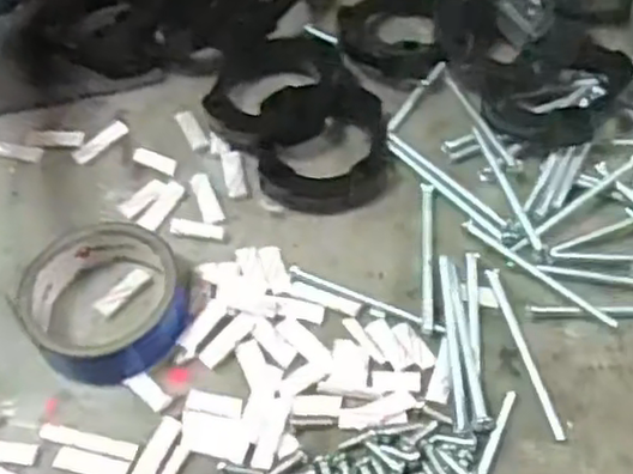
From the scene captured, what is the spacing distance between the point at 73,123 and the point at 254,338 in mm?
125

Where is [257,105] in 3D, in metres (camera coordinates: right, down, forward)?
(-0.023, -0.052, 0.325)

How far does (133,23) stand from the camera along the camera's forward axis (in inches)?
13.56

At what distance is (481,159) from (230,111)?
9.9 cm

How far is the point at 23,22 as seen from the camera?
1.197ft

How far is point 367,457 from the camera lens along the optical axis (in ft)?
0.819

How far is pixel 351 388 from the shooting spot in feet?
0.864

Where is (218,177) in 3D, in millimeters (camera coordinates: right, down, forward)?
(-38, -23, 316)

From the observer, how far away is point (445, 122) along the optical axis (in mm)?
329

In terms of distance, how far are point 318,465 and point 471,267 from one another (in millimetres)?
87

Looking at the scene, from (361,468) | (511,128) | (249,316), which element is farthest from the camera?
(511,128)

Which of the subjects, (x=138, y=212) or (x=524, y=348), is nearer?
(x=524, y=348)

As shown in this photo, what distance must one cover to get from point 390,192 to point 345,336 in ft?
0.212

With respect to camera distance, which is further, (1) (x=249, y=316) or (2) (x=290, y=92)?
(2) (x=290, y=92)

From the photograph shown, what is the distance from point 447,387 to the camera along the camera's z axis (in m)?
0.261

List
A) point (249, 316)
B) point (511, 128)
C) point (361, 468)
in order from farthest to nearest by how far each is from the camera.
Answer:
1. point (511, 128)
2. point (249, 316)
3. point (361, 468)

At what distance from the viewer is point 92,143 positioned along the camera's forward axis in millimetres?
326

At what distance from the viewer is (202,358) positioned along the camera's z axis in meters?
0.272

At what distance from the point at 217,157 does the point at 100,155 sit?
0.154 ft

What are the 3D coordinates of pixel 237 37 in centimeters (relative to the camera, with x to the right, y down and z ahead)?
(-3.3, -8.4, 34.7)

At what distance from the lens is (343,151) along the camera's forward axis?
0.325 metres

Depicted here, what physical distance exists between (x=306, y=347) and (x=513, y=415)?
7.0 centimetres

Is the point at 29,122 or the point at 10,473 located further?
the point at 29,122
